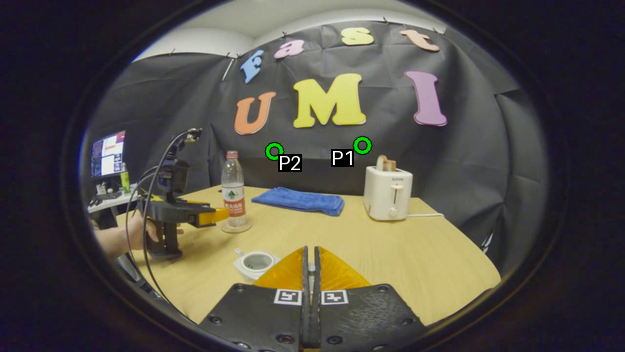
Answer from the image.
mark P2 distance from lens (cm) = 76.4
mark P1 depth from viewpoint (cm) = 60.7
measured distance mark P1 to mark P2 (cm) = 43.2
